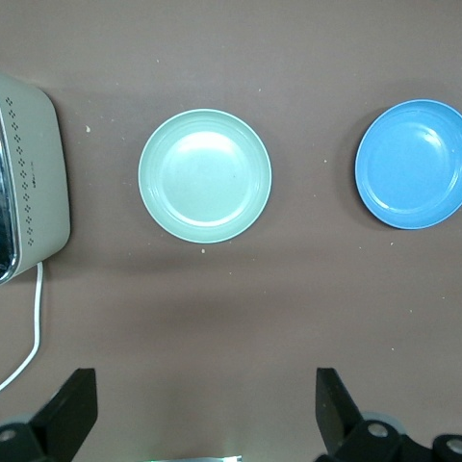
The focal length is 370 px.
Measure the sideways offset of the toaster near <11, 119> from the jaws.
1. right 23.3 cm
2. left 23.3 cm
2. left 23.3 cm
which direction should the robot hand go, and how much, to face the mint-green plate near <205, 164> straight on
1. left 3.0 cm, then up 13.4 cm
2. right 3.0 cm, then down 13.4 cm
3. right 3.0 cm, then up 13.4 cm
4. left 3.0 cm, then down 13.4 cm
1. left 3.0 cm, then up 13.4 cm
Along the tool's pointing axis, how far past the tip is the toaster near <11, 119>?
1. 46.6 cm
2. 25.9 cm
2. 25.9 cm
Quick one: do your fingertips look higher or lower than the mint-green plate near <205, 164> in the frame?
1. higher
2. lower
2. lower
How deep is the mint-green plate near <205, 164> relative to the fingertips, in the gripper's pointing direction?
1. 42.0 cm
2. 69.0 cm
1. 42.0 cm
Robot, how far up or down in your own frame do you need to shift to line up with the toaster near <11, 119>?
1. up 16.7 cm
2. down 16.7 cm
1. up 16.7 cm
